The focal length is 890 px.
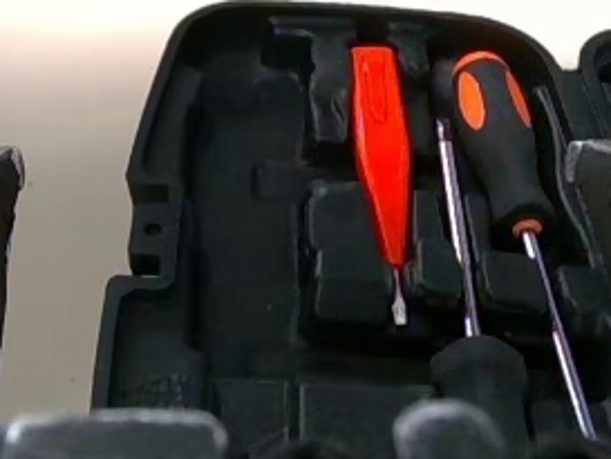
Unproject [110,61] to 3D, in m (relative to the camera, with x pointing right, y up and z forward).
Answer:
(-0.071, 0.061, 0.317)

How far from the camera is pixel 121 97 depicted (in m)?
0.30

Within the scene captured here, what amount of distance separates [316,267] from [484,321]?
0.04 meters

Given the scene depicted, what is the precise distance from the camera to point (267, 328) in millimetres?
228

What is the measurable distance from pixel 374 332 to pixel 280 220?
0.151 feet

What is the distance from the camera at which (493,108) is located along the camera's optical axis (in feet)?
0.92

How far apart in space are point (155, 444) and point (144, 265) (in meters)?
0.17

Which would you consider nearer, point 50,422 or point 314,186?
point 50,422

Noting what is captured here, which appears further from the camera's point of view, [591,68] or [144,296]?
[591,68]

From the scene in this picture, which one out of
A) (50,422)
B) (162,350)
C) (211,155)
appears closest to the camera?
(50,422)

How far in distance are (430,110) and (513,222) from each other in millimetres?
54

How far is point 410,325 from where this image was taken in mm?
227

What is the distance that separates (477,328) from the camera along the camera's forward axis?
0.22 metres

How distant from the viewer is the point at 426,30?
1.014ft

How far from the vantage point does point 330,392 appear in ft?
0.67

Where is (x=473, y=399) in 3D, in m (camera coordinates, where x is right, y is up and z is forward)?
(0.037, -0.037, 0.205)

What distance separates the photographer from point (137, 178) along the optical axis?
0.777ft

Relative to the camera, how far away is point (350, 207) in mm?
245

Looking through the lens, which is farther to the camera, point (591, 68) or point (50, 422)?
point (591, 68)

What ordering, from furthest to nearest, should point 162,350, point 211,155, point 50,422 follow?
point 211,155, point 162,350, point 50,422

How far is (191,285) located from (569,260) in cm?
10.2

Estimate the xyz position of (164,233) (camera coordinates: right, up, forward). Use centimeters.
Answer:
(-3.6, -0.1, 22.6)

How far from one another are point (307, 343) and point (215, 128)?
0.08 meters
